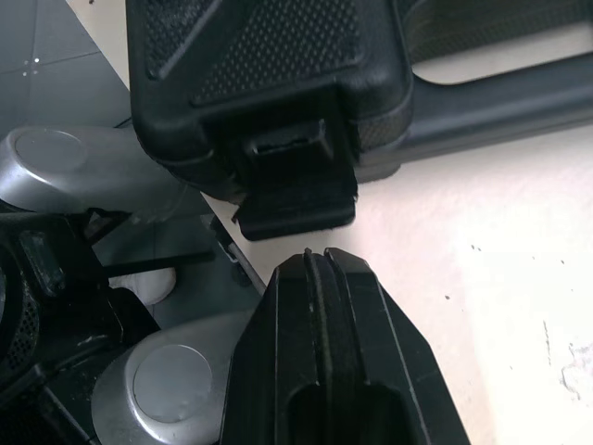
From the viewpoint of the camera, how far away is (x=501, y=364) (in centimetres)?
12.4

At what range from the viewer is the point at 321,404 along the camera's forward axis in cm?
5.7

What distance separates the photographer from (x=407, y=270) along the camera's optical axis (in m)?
0.136

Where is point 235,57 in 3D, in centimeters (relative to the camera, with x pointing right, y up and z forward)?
(-1.2, 3.3, 7.3)

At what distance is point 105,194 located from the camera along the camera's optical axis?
0.359 metres

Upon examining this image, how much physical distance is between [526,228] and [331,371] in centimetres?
10.8

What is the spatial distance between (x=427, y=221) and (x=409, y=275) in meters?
0.022

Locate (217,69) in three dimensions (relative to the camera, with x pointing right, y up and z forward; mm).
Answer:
(-16, 31, 73)

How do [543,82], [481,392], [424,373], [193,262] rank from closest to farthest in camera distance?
[424,373] → [543,82] → [481,392] → [193,262]

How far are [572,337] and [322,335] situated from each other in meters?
0.108

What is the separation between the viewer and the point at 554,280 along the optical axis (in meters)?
0.125

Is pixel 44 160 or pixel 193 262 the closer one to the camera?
pixel 44 160

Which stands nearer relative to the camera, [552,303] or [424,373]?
[424,373]

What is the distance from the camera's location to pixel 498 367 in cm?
12.4

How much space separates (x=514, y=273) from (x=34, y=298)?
31.1 cm

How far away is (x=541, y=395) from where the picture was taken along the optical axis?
12.0 cm

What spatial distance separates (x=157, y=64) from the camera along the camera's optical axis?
7.7 cm

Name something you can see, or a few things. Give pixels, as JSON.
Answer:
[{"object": "latch", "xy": [295, 199]}]
